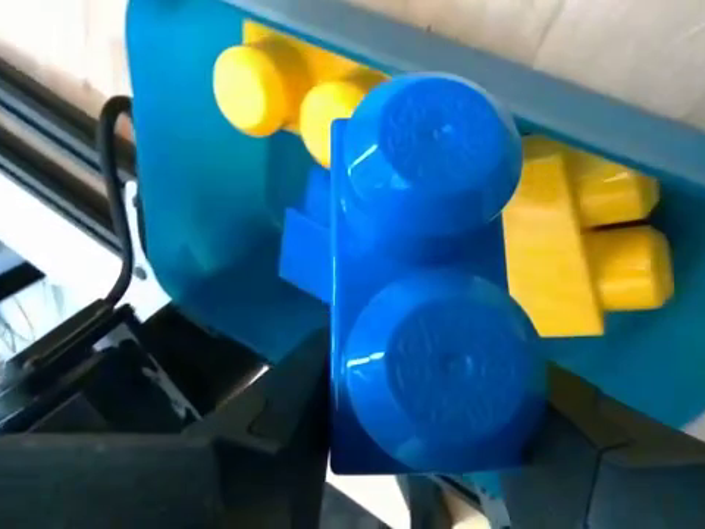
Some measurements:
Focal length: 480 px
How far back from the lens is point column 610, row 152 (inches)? 4.1 in
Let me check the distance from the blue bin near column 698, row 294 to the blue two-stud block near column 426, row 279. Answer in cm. 13.8 cm
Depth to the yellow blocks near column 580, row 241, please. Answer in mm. 146 mm
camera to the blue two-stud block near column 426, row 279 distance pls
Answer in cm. 6.7 cm
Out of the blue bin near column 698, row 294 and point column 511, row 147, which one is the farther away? The blue bin near column 698, row 294
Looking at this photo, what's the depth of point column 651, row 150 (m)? 0.114 m
